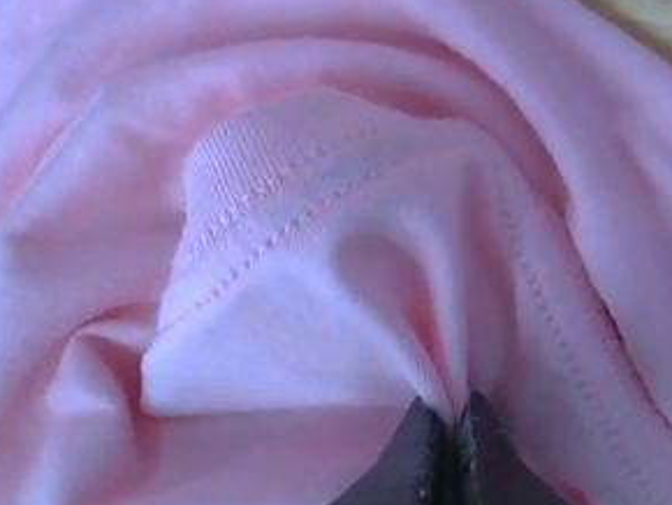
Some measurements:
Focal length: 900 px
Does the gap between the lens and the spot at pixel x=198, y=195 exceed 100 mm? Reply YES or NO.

YES

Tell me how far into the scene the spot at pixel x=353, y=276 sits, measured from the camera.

137 mm

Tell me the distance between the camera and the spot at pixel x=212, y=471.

155 mm

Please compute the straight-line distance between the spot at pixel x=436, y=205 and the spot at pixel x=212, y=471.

60 mm

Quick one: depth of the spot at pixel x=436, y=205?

136 mm

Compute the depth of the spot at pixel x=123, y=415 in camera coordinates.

160 mm

